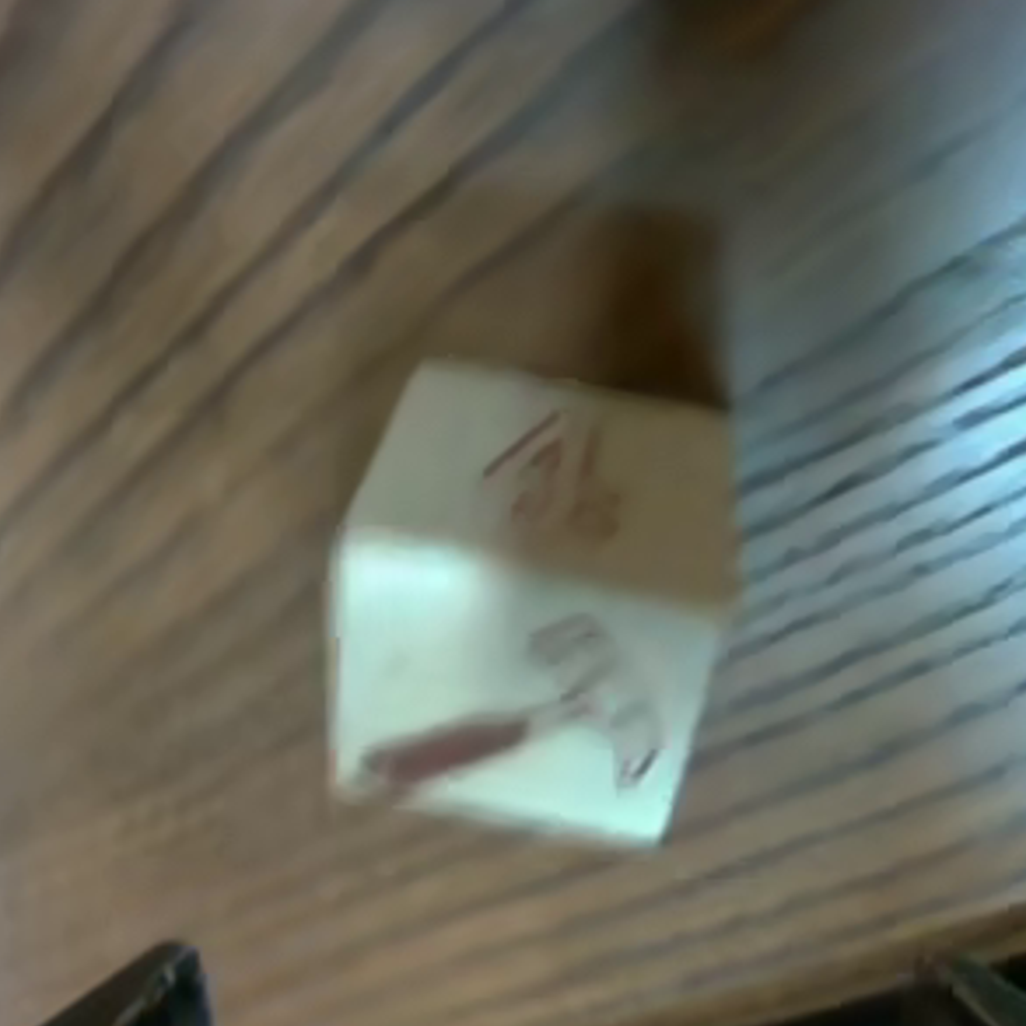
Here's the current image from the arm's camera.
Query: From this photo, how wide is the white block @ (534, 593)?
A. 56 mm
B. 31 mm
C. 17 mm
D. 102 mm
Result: B
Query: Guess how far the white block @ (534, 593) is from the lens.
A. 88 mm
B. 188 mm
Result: A
